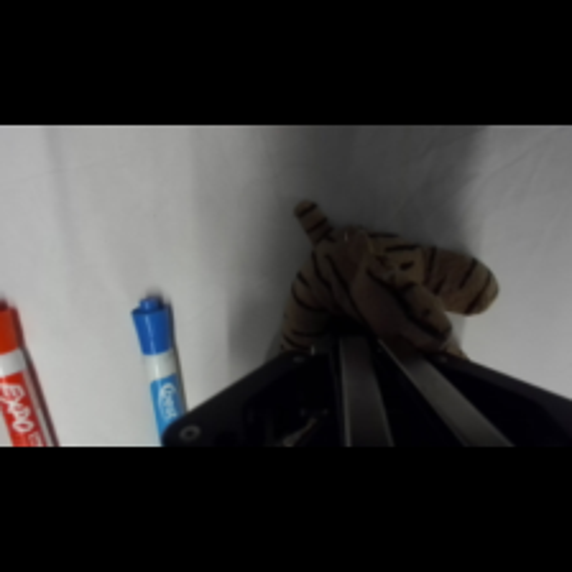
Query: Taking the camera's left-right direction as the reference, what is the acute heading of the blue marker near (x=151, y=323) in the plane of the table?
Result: 83°.
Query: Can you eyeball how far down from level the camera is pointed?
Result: 77°.
